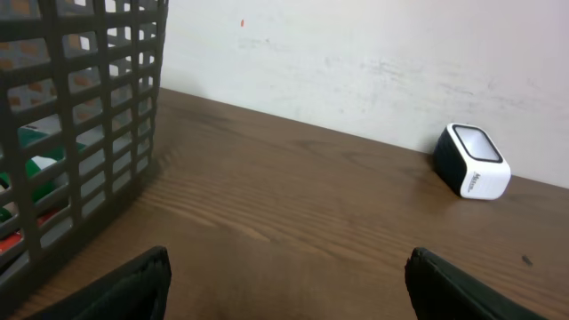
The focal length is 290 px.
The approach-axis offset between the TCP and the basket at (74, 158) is 0.110 meters.
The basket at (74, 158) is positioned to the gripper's left.
